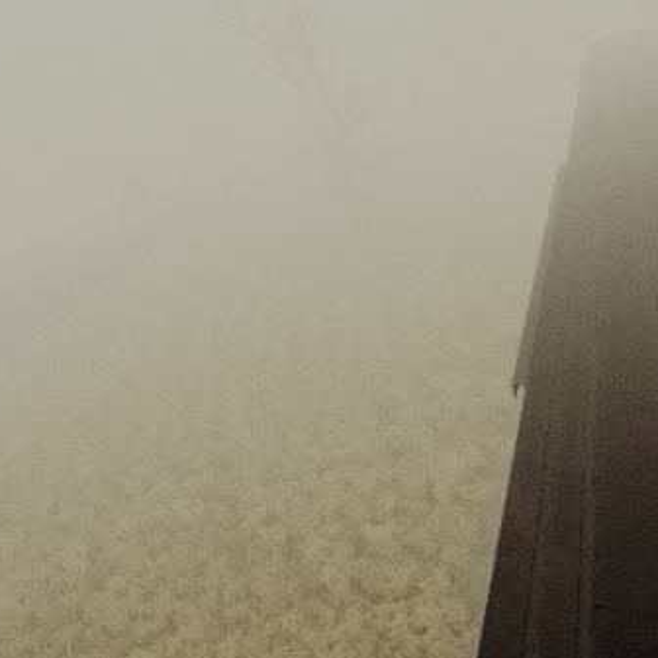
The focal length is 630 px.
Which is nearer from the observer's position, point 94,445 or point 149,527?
point 149,527

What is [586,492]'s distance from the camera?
388 cm

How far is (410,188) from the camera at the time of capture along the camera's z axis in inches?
1299

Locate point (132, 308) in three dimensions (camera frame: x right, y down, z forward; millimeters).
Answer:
(-8077, -808, 24962)

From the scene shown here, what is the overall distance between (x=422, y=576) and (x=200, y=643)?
3.71m

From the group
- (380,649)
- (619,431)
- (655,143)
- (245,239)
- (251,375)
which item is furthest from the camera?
(245,239)

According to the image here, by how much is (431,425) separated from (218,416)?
5.74m

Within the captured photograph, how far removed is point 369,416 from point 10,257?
2985 cm

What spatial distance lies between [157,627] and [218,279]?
17.3 m

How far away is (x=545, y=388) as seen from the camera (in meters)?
5.15

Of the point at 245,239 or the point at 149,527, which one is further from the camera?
the point at 245,239

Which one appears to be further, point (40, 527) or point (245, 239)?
point (245, 239)

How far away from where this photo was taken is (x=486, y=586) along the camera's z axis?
9654 millimetres

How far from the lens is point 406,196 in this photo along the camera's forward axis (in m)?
32.6

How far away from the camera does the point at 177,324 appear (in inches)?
860

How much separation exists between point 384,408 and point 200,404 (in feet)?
17.4

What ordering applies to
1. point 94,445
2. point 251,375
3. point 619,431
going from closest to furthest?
point 619,431 → point 94,445 → point 251,375

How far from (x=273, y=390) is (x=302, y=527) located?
5562mm

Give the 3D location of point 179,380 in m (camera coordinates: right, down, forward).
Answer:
(-4.39, 1.52, 17.77)
